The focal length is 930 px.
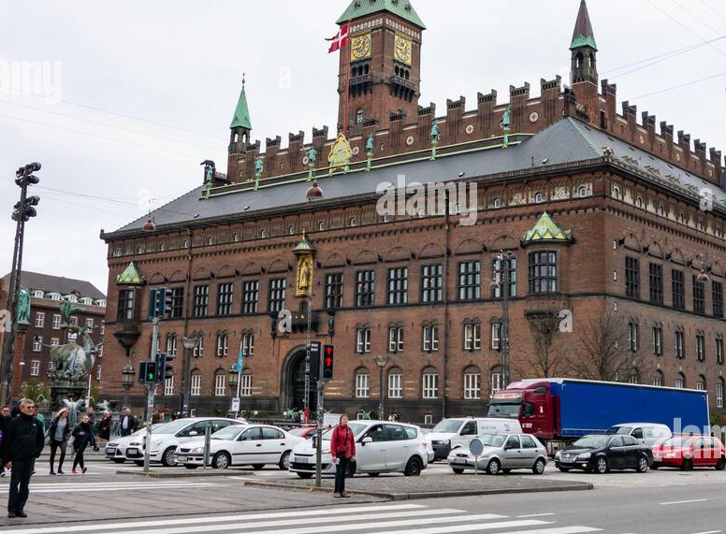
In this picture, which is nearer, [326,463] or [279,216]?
[326,463]

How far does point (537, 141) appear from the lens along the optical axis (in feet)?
185

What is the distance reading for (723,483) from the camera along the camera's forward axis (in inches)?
1021

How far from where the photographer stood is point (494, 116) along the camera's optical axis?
61413 millimetres

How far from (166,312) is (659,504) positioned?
2371 inches

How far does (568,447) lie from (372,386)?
26848 millimetres

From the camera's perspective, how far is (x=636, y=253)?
52.5 meters

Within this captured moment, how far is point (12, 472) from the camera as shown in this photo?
14.0m

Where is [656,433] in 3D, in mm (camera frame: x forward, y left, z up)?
(34834, -11083, -6298)

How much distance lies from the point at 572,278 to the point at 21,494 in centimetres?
4008

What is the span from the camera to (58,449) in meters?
31.1

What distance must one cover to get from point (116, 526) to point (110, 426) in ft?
85.5

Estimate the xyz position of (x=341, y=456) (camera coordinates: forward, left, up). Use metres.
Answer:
(19.10, 0.43, -3.84)

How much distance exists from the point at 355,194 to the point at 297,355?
1179 centimetres

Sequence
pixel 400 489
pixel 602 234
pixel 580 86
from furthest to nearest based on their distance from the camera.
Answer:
1. pixel 580 86
2. pixel 602 234
3. pixel 400 489

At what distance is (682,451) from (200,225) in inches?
1853

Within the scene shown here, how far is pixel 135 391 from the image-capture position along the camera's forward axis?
75.9m

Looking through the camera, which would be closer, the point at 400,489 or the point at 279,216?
the point at 400,489

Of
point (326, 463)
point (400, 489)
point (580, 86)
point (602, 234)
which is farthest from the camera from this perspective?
point (580, 86)

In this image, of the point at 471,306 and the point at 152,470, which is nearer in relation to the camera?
the point at 152,470

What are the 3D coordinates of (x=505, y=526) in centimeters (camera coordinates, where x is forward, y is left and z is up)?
(1453, -222, -403)

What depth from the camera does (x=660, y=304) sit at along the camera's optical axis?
178 ft

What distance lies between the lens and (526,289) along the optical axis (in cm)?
5260
